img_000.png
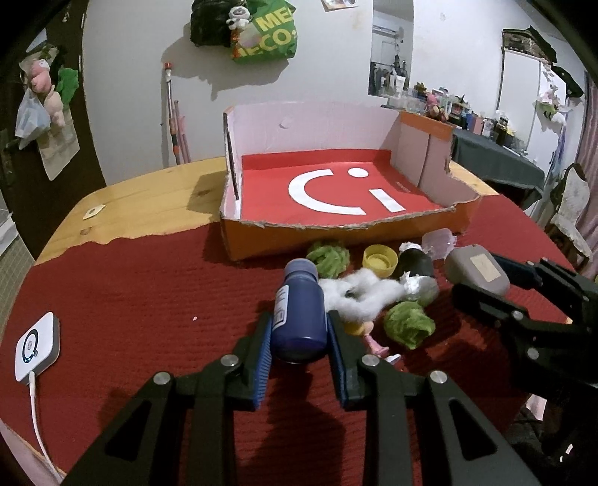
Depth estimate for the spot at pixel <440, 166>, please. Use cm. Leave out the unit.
25.6
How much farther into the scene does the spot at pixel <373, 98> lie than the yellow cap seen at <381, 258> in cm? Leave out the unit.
91.0
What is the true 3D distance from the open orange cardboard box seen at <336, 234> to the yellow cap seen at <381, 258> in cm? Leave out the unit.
5.1
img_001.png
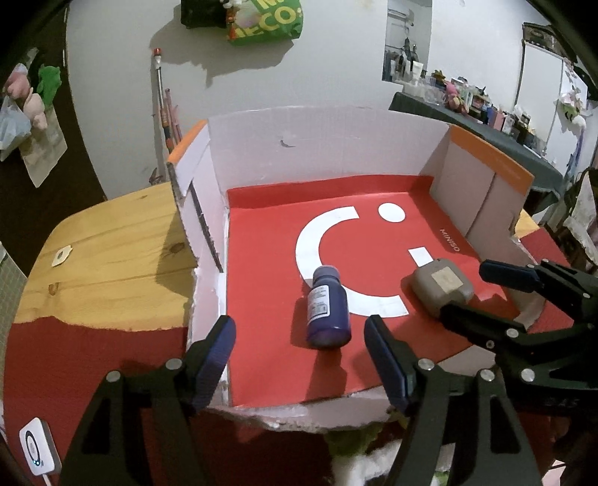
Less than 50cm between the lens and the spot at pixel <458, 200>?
yes
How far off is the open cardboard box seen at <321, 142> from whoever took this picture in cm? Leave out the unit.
20.9
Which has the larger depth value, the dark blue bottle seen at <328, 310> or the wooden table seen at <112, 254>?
wooden table
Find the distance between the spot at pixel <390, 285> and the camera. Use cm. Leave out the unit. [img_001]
17.9
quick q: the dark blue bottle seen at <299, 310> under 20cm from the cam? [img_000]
yes
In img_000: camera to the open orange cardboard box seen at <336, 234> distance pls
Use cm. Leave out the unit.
17.4
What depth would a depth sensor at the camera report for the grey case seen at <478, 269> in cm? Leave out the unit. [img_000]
11.6
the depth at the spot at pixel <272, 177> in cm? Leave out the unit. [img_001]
22.6
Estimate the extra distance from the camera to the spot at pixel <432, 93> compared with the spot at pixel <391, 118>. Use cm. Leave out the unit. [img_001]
62.2
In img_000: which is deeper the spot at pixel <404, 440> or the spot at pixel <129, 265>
spot at pixel <129, 265>
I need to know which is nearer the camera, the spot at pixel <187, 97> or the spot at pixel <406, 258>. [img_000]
spot at pixel <406, 258>
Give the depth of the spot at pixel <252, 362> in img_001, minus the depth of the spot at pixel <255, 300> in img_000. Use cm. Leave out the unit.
-3.2
